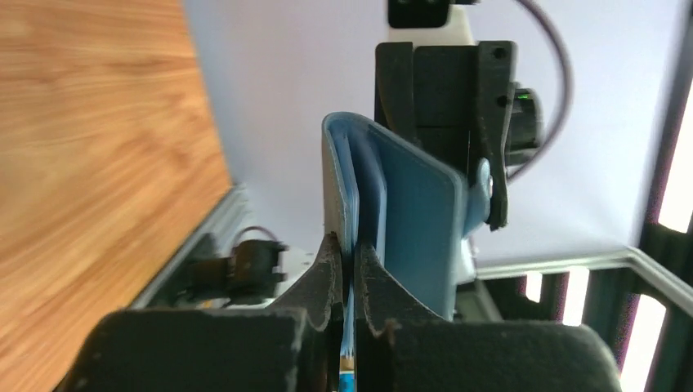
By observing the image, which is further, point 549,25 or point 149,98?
point 549,25

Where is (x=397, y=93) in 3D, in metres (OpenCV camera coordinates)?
(0.026, -0.062, 0.206)

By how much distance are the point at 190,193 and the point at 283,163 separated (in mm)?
239

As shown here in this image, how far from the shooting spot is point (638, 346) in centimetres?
246.8

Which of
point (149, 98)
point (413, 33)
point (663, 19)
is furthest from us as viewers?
point (663, 19)

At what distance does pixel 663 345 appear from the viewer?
2306mm

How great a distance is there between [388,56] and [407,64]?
12 mm

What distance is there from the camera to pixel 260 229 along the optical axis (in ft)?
2.784

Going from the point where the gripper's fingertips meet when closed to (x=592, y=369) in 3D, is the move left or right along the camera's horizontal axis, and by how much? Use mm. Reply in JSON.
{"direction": "right", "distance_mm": 23}

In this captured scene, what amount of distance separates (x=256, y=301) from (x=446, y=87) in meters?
0.412

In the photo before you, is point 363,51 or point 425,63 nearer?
point 425,63

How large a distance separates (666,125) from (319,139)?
0.747m

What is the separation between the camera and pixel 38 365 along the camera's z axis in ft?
0.971

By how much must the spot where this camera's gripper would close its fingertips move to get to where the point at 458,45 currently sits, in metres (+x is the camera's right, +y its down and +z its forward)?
(0.067, -0.113, 0.069)

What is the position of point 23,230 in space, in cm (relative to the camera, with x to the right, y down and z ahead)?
(-27.8, 2.6, 29.5)

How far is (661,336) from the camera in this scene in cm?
233.4

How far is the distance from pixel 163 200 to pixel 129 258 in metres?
0.107

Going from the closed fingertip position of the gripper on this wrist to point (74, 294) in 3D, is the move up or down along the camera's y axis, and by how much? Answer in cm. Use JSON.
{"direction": "down", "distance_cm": 7.4}

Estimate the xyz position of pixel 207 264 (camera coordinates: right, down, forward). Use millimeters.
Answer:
(-220, 98, 531)

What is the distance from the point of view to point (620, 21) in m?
0.669

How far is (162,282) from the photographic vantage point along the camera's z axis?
0.472 meters

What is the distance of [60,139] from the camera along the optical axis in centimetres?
33.9

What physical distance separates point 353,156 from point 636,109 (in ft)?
2.814

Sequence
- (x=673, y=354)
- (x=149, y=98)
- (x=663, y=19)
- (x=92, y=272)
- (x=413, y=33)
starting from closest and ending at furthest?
1. (x=413, y=33)
2. (x=92, y=272)
3. (x=149, y=98)
4. (x=663, y=19)
5. (x=673, y=354)

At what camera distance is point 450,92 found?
0.724ft

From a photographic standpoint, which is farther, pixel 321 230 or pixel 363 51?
pixel 321 230

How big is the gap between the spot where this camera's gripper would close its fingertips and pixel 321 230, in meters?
0.707
